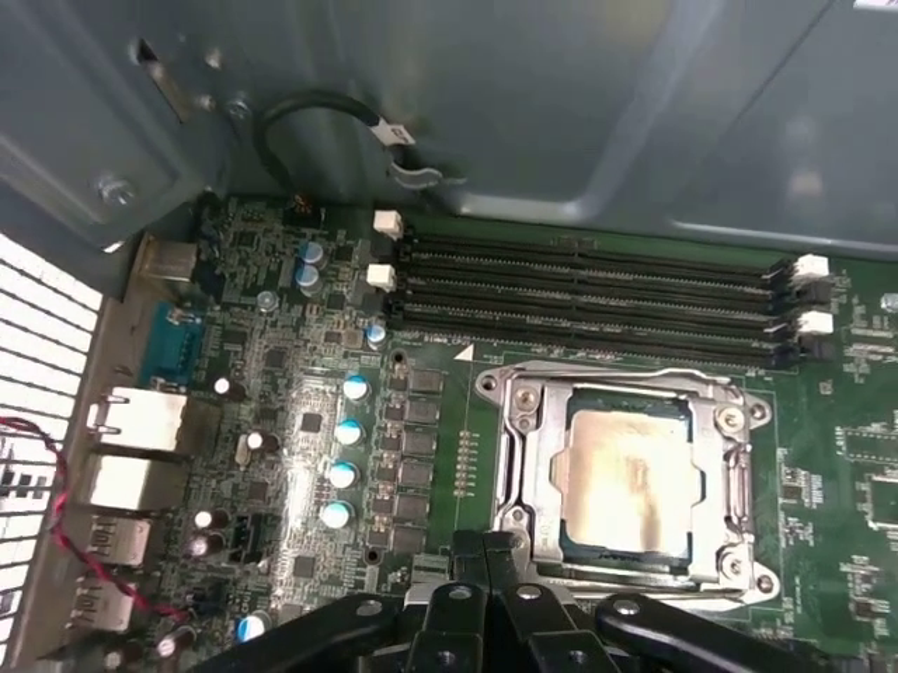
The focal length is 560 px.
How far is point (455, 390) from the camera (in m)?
0.193
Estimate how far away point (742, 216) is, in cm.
19.4
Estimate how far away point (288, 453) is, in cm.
18.6
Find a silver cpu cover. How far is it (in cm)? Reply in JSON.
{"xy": [625, 473], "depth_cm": 17.9}
